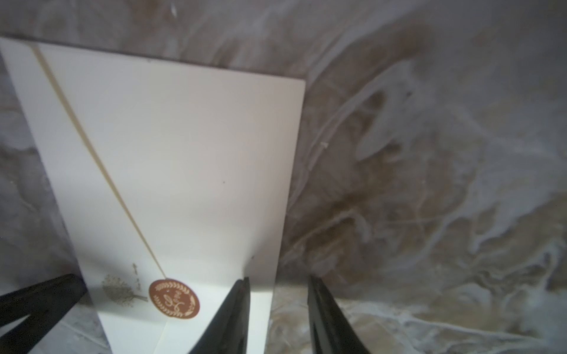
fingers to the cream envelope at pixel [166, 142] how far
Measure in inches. 3.1 in
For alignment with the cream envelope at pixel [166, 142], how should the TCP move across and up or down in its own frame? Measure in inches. 1.8 in to the left, 2.5 in up
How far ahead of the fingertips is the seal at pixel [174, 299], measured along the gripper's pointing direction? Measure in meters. 0.008 m
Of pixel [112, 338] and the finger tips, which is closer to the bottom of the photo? pixel [112, 338]
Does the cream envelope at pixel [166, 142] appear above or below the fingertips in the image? above
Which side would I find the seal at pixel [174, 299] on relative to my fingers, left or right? left
